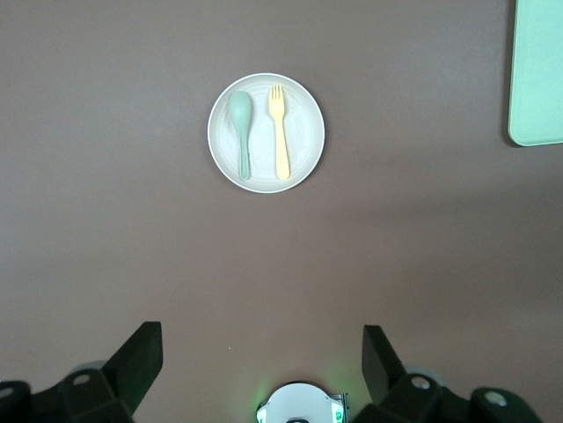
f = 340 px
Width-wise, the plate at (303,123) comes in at 20 centimeters.
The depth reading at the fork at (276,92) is 57 centimeters.
